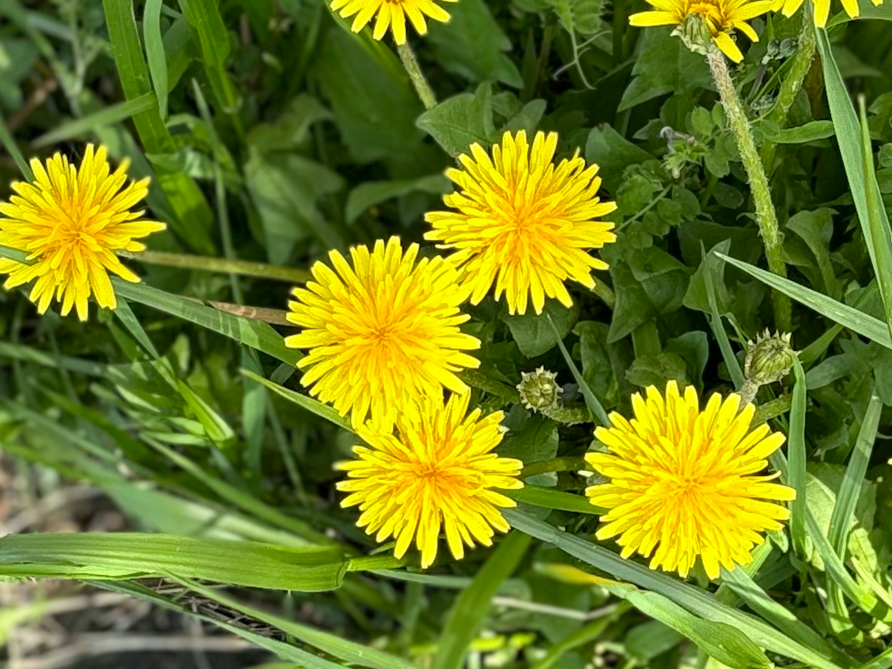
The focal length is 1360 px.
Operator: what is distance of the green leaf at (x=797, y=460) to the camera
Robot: 29.1 centimetres
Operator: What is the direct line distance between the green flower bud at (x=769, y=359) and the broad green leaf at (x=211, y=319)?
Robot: 12.1 centimetres
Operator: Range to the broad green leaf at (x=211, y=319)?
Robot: 30.2 centimetres
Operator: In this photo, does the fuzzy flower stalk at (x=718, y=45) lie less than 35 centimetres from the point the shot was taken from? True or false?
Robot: true
